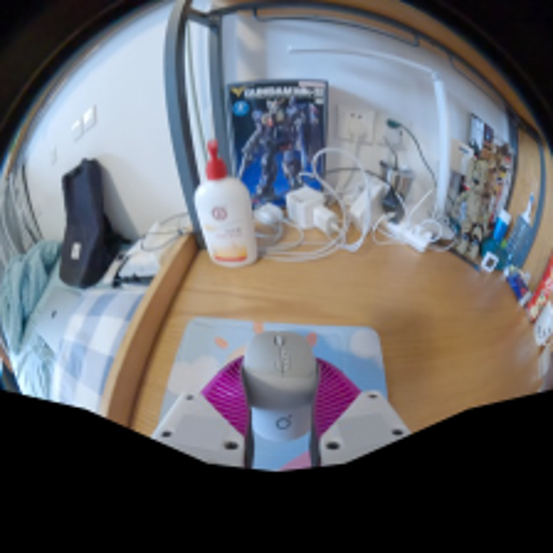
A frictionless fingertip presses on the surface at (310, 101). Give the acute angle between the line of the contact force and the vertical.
89 degrees

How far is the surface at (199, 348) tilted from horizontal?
0 degrees

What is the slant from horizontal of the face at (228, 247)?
89 degrees

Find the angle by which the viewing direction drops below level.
46 degrees

